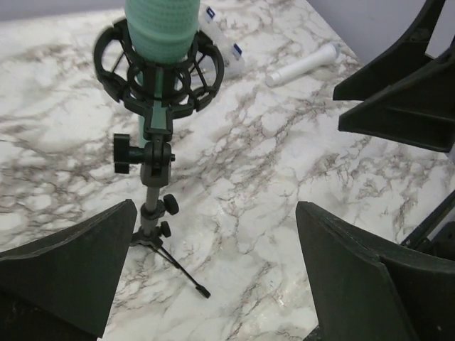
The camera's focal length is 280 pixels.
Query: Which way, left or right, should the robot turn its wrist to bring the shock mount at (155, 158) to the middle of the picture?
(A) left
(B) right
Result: (A) left
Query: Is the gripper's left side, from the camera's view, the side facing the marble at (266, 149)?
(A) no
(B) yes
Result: (A) no
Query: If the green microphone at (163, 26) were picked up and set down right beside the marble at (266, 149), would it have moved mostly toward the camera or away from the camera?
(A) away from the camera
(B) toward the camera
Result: (A) away from the camera
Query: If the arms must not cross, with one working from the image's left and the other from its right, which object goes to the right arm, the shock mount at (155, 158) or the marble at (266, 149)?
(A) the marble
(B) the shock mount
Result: (A) the marble
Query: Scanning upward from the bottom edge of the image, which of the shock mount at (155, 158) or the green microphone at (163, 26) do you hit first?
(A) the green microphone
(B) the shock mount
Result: (B) the shock mount
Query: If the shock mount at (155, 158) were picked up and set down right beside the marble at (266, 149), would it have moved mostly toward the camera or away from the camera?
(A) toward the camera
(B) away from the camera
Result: (B) away from the camera
